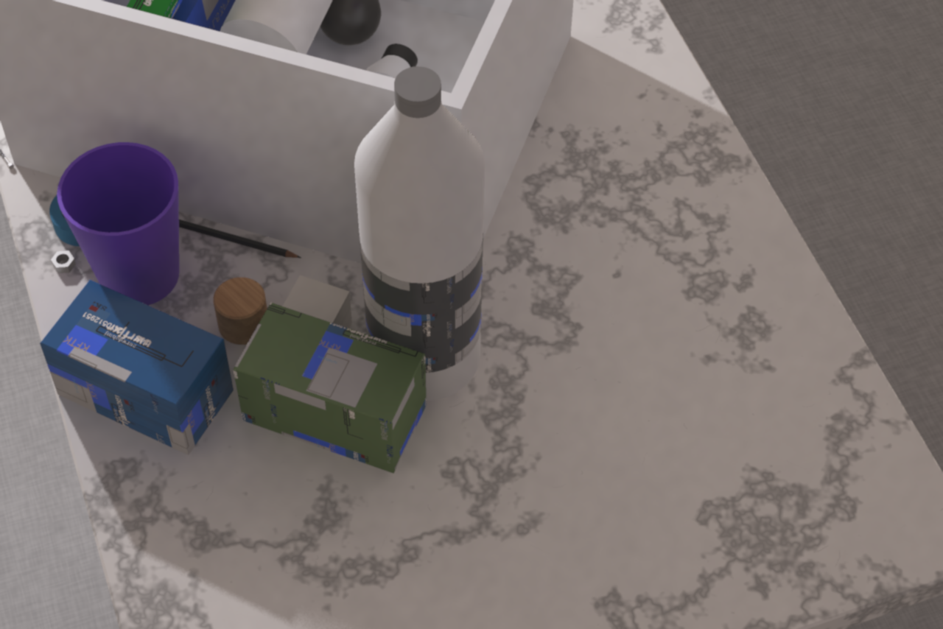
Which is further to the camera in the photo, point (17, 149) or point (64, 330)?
point (17, 149)

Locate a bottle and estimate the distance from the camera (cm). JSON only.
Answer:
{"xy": [423, 232], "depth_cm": 115.5}

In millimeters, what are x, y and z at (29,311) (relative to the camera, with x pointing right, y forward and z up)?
(-644, 2517, 4)

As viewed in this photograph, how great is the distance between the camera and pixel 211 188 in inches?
54.75

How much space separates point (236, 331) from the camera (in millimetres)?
1341

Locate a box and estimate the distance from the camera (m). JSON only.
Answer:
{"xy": [331, 387], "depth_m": 1.250}

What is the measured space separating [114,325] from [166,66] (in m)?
0.196

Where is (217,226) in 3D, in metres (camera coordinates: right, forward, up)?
(-0.209, 1.425, 0.073)

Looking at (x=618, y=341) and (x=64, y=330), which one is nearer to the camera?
(x=64, y=330)

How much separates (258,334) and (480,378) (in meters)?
0.181

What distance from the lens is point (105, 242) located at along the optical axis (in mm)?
1289

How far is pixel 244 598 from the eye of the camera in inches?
48.58

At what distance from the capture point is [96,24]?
1272 mm

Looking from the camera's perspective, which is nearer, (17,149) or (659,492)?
(659,492)

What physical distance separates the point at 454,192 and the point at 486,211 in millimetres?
262

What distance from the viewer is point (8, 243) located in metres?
2.588

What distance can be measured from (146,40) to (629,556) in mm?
517

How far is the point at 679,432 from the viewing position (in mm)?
1316

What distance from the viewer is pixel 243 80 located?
1266 millimetres
